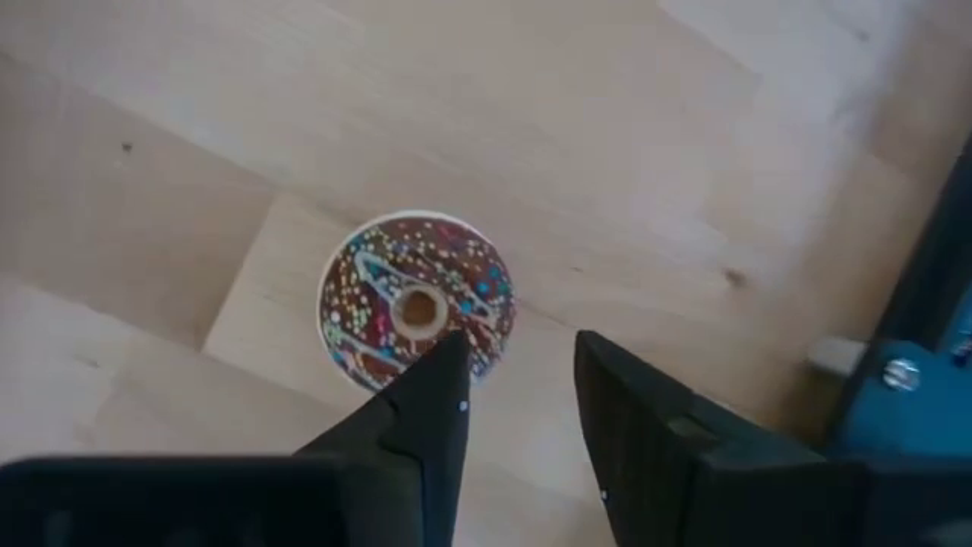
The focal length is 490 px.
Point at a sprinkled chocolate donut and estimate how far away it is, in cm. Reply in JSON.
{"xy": [416, 286], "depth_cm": 12.6}
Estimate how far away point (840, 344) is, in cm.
17.0
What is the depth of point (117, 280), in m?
0.13
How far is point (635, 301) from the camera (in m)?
0.16
